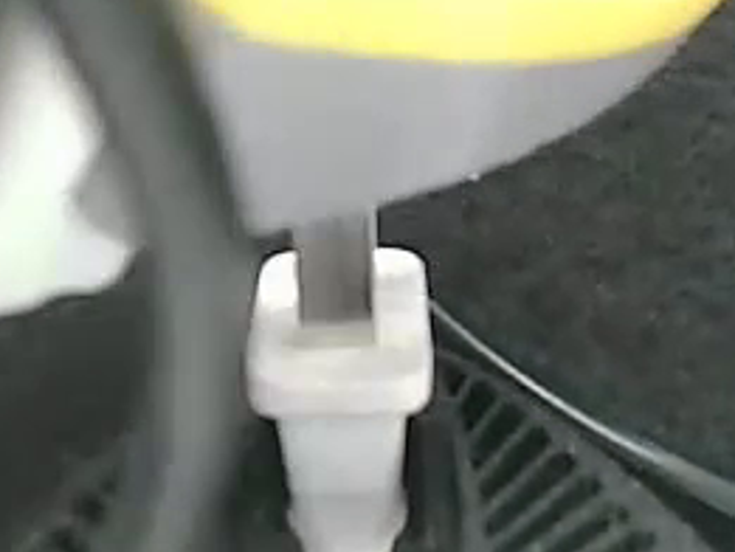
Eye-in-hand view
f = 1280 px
Relative to the camera, the white two-prong plug @ <339, 364> sits at a depth of one hundred nine millimetres.
The distance from the camera to the spot at <367, 330> comes out to one hundred eleven millimetres.
The picture puts the spot at <618, 150> at a depth of one hundred eighty millimetres.
The distance from the camera to the spot at <480, 229> comes out to one hundred seventy-five millimetres.
Behind the spot at <395, 333>, at a greater camera distance, sits the spot at <556, 249>, by sixty-four millimetres.
Relative to the camera, the spot at <325, 429> sits at a depth of one hundred twelve millimetres.
